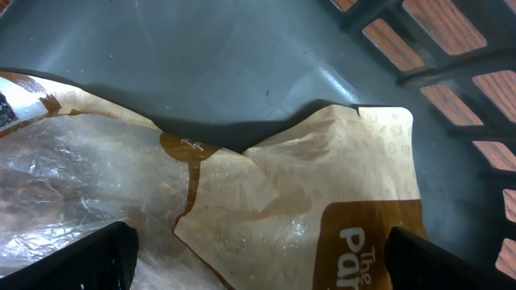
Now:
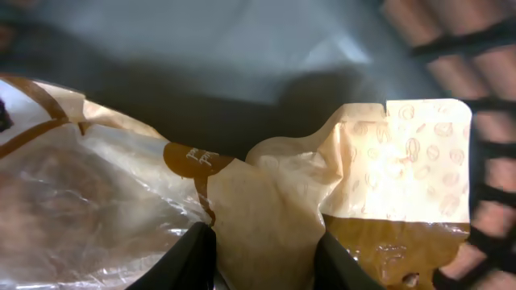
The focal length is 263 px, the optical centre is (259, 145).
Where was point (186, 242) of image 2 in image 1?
on the gripper
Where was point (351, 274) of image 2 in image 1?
on the gripper
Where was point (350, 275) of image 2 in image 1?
on the gripper
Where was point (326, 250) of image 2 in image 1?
on the gripper
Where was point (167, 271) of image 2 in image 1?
on the gripper
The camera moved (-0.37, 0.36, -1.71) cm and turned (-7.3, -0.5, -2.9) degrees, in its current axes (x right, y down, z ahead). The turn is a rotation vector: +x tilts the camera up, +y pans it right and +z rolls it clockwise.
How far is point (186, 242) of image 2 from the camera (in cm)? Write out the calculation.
In image 1: it moves with the camera, so can't triangulate
Depth: about 7.3 cm
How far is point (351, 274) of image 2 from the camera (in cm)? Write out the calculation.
In image 1: it moves with the camera, so can't triangulate
Depth: about 6.0 cm
